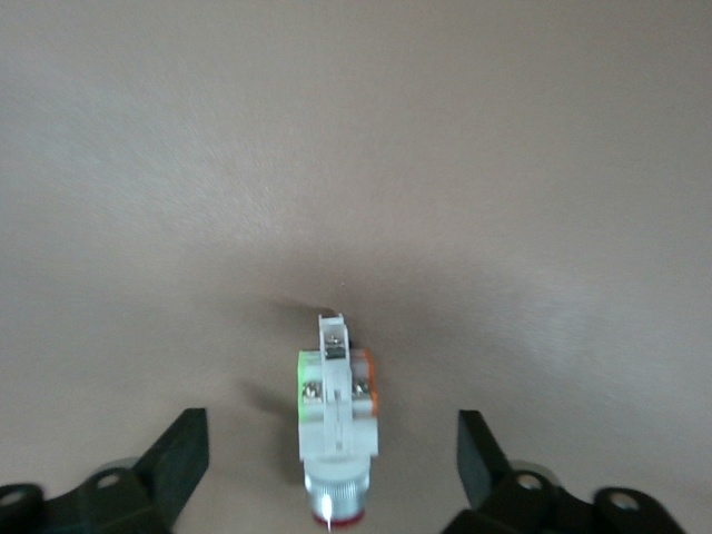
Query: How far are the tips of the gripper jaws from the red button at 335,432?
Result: 0.5 cm
